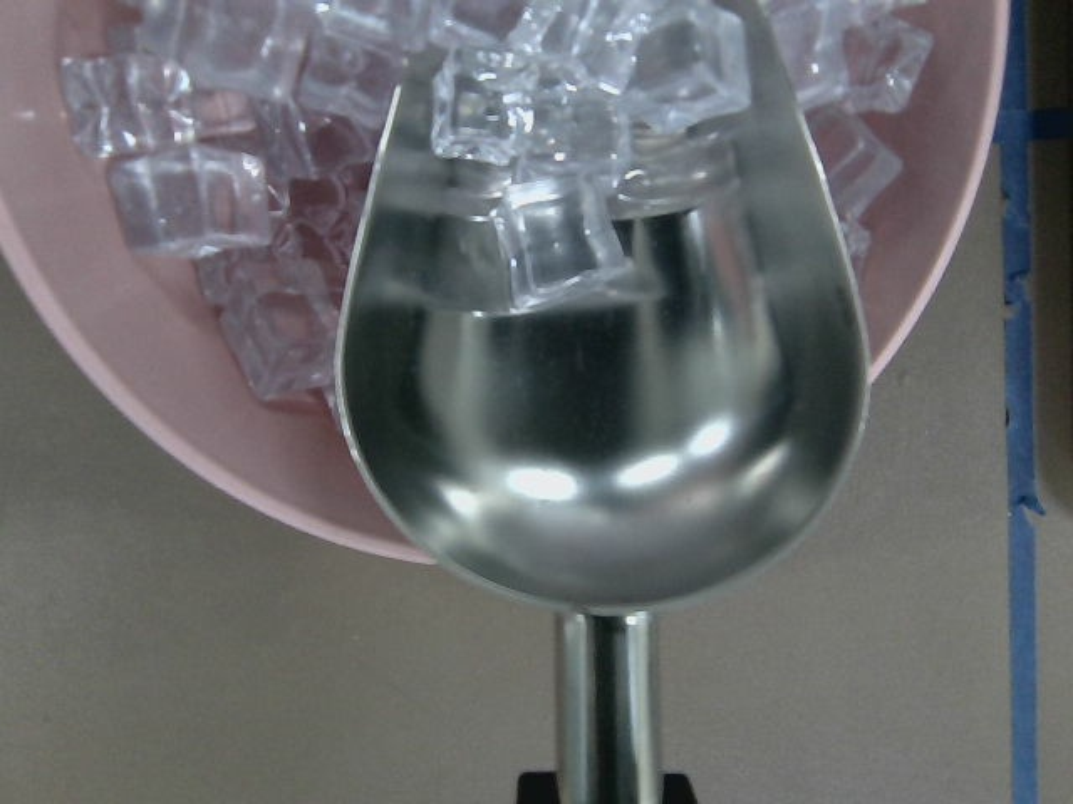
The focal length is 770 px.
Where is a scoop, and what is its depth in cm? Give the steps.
Position in the image: (609, 453)
Edges: (355, 459), (866, 370)
Apparent size = √((866 − 355)² + (459 − 370)²) = 519 px
Physical size ≈ 9.3 cm
Distance from the camera = focal length × physical size / apparent size = 770 × 9.3 / 519 = 13.8 cm
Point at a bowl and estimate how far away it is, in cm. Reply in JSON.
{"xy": [131, 319], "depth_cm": 16.7}
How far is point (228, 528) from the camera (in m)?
0.251
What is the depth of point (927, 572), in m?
0.273
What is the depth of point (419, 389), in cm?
14.5
